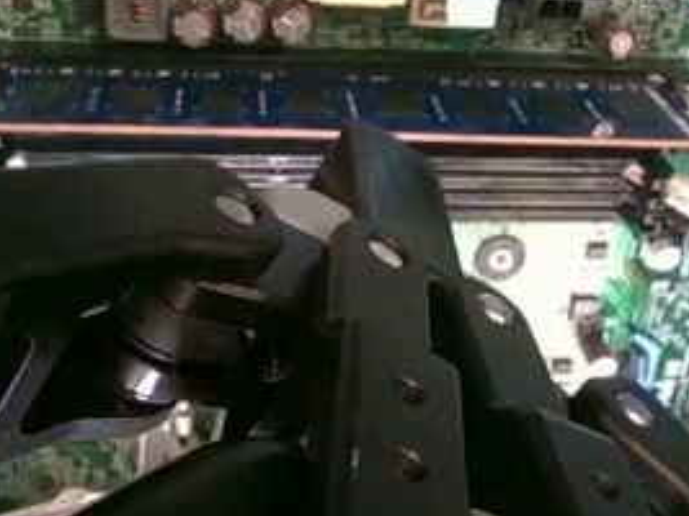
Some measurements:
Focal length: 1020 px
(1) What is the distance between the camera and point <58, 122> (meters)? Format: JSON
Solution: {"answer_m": 0.172}
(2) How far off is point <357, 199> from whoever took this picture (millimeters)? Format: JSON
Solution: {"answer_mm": 137}
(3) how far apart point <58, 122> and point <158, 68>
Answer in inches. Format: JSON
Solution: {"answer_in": 1.0}
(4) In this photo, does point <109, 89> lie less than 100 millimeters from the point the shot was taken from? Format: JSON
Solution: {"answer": false}
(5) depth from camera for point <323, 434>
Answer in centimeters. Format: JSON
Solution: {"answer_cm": 8.5}
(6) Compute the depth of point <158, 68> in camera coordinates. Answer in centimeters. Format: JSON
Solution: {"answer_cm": 18.9}
